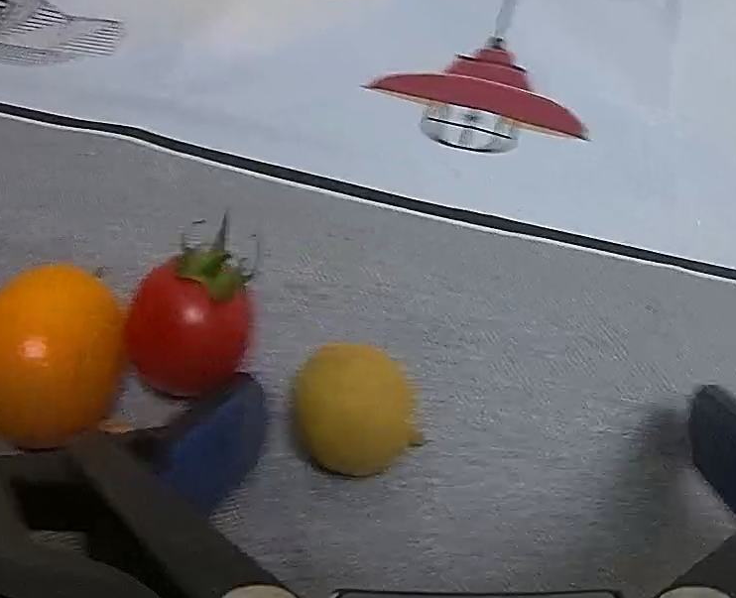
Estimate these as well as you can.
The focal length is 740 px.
**Question:** Looking at this photo, what's the depth of the spot at pixel x=508, y=521?
**Answer:** 144 millimetres.

**Question:** Find the distance between the glossy bright-orange oval fruit near x=43, y=356 and the camera.
**Answer:** 139 millimetres.

**Question:** How much is the distance from the spot at pixel x=333, y=493 to the spot at pixel x=401, y=308?
**Answer:** 57 millimetres.

**Question:** So how far away from us is the pale yellow lemon-shaped fruit near x=355, y=411 in this picture?
**Answer:** 142 millimetres.

**Question:** Which would the camera see as farther away: the spot at pixel x=401, y=308 or the spot at pixel x=578, y=552?
**Answer:** The spot at pixel x=401, y=308.

**Question:** Find out if the spot at pixel x=701, y=524 is farther than 200 millimetres from the camera
**Answer:** No.

**Question:** What's the distance to the spot at pixel x=333, y=493 from the camera position?
**Answer:** 148 millimetres.

**Question:** Say the depth of the spot at pixel x=335, y=423.
**Answer:** 142 millimetres.

